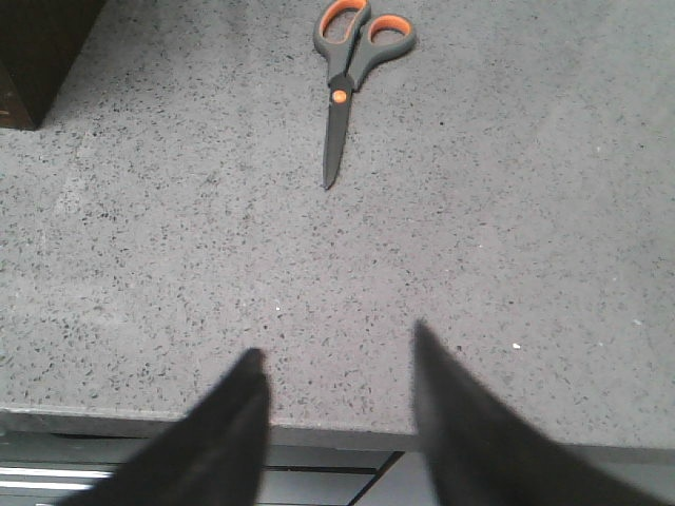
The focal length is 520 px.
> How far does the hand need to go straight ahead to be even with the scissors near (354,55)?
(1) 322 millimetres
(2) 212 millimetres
1
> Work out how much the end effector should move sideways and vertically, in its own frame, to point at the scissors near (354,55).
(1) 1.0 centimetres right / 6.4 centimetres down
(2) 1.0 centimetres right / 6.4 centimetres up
2
